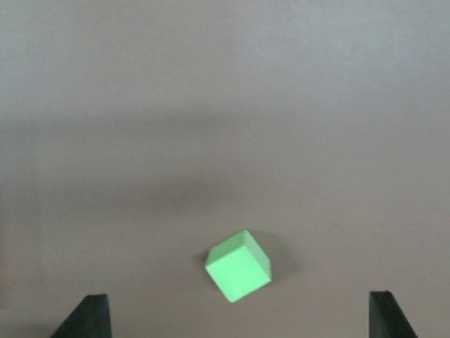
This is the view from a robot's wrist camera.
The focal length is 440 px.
**Question:** What's the minimum gripper opening that fits around the green cube? A rough figure will do.
**Answer:** around 3 in

